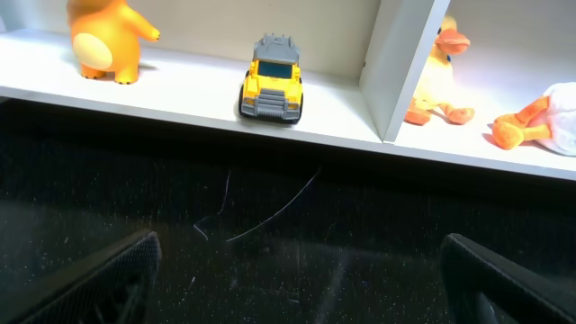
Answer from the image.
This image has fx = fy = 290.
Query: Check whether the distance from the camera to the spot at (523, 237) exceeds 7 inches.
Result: yes
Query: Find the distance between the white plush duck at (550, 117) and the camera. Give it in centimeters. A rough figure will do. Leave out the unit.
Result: 31
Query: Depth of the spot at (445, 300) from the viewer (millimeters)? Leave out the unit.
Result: 263
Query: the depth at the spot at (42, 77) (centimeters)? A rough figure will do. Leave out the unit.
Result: 32
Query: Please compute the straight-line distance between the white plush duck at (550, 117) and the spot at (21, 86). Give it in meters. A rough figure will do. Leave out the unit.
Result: 0.55
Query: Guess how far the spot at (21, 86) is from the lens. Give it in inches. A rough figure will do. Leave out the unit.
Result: 12
